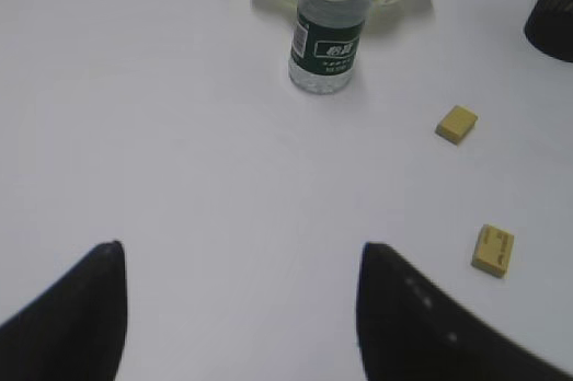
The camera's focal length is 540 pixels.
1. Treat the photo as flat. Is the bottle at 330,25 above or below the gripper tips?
Above
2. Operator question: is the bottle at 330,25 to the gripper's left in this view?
No
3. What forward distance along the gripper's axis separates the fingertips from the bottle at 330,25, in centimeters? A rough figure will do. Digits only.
34
